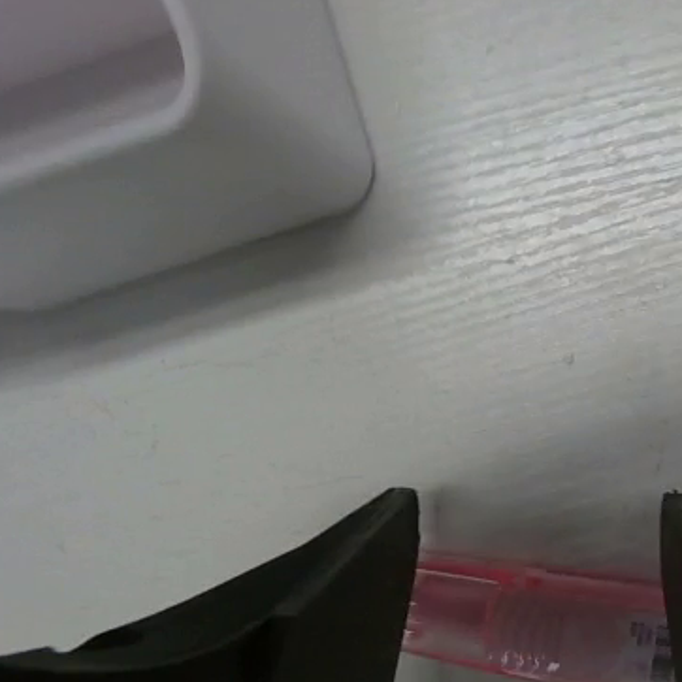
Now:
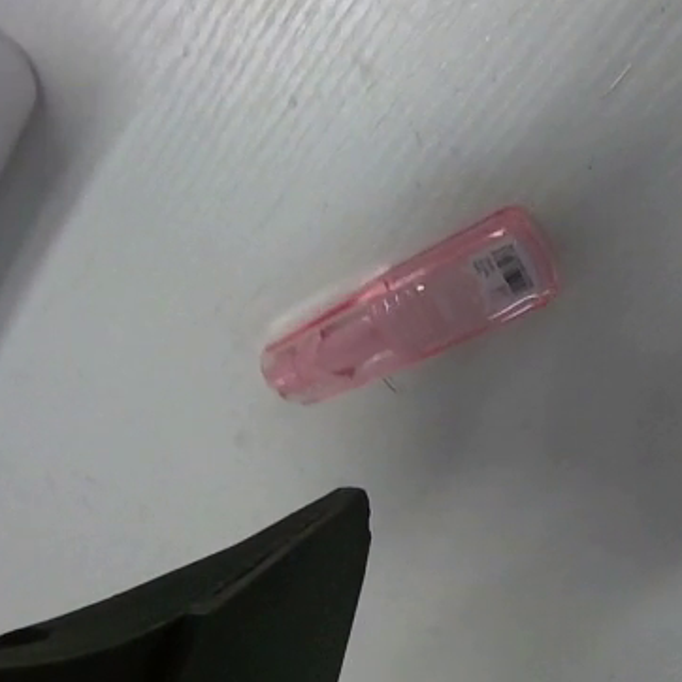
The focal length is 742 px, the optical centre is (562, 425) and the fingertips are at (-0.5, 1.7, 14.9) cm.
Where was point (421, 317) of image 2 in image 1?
[539, 631]
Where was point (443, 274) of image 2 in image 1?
[594, 610]
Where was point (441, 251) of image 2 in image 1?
[610, 587]
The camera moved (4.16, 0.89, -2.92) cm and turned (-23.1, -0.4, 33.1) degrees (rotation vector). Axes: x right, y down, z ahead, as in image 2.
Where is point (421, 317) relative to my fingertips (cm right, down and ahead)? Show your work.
In image 1: (539, 631)
Lens distortion: small
With the camera's turn undone = (539, 631) rotated by (23.1, 0.4, -33.1) degrees = (574, 321)
Parallax in x = 574 - 421 = 153 px
Pixels from centre = 574 - 562 = 12 px
Depth = (focal length * move right - pixels from centre * move ahead) / parallax = (742 * 4.16 - 12 * (-2.92)) / 153 = (3086.72 - (-35.04)) / 153 = 3121.76 / 153 = 20.4 cm
Right of the camera = (x - centre x) * depth / focal length = (421 - 562) * 20.4 / 742 = -3.9 cm
Down from the camera = (y - centre y) * depth / focal length = (317 - 425) * 20.4 / 742 = -3.0 cm
From the fingertips = (right, down, depth) - fingertips = (-3.9, -3.0, 20.4) - (-0.5, 1.7, 14.9) = (-3.4, -4.7, 5.5) cm
Between the fingers? no
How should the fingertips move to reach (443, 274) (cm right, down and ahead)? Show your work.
In image 1: (594, 610)
Lens distortion: small
With the camera's turn undone = (594, 610) rotated by (23.1, 0.4, -33.1) degrees = (609, 274)
Parallax in x = 609 - 443 = 166 px
Pixels from centre = 609 - 562 = 47 px
Depth = (focal length * move right - pixels from centre * move ahead) / parallax = (742 * 4.16 - 47 * (-2.92)) / 166 = (3086.72 - (-137.24)) / 166 = 3223.96 / 166 = 19.4 cm
Right of the camera = (x - centre x) * depth / focal length = (443 - 562) * 19.4 / 742 = -3.1 cm
Down from the camera = (y - centre y) * depth / focal length = (274 - 425) * 19.4 / 742 = -3.9 cm
From the fingertips = (right, down, depth) - fingertips = (-3.1, -3.9, 19.4) - (-0.5, 1.7, 14.9) = (-2.6, -5.6, 4.5) cm
Between the fingers? no
